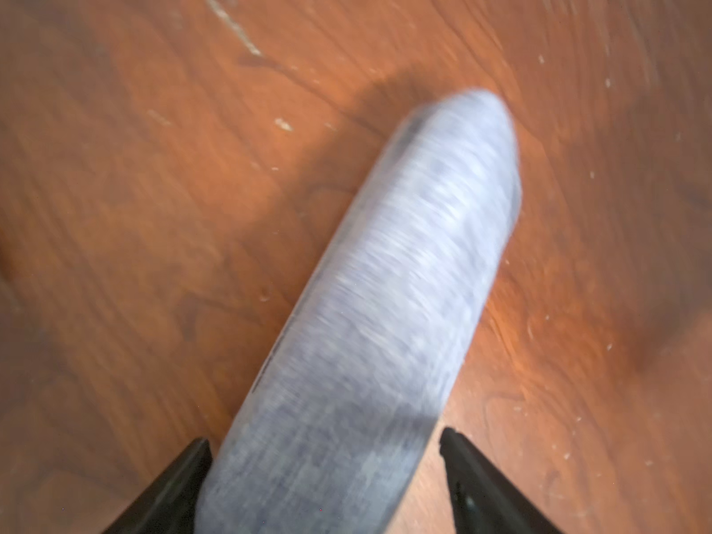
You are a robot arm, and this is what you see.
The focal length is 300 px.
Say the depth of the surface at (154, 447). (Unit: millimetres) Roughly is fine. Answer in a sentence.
In camera coordinates, the surface at (154, 447) has a depth of 96 mm.
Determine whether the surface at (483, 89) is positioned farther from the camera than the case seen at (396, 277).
yes
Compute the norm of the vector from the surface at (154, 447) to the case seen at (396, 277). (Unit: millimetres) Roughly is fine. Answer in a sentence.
distance from the surface at (154, 447) to the case seen at (396, 277) is roughly 98 mm
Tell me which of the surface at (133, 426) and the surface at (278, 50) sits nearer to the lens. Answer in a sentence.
Between the surface at (133, 426) and the surface at (278, 50), the lens is nearest to the surface at (133, 426).
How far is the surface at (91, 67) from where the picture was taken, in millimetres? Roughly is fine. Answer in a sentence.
The camera is separated from the surface at (91, 67) by 96 mm.
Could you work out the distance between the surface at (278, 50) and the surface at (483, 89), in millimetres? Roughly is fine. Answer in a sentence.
The surface at (278, 50) and the surface at (483, 89) sit about 94 mm from each other.
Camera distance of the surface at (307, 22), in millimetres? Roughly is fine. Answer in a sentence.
From the look of it, the surface at (307, 22) is 120 mm from the camera.
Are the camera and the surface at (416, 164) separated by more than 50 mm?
yes
